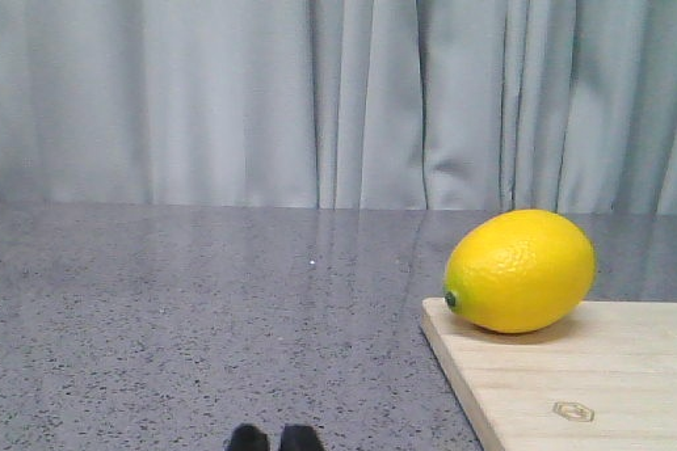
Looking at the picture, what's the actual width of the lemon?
Just about 0.081 m.
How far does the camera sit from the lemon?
I'd say 0.337 m.
